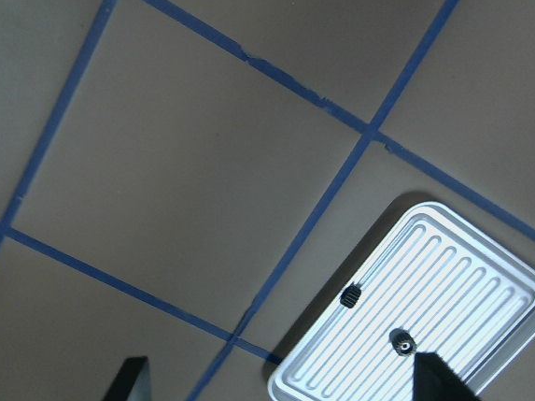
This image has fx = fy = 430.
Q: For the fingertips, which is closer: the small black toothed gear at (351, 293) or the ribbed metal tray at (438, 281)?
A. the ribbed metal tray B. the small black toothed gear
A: B. the small black toothed gear
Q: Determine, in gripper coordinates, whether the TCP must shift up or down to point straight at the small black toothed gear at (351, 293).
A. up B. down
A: B. down
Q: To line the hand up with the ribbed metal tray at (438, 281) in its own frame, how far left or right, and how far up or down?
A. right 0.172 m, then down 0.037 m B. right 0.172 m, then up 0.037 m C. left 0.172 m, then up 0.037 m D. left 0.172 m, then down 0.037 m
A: A. right 0.172 m, then down 0.037 m
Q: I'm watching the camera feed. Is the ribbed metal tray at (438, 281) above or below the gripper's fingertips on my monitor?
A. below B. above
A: B. above
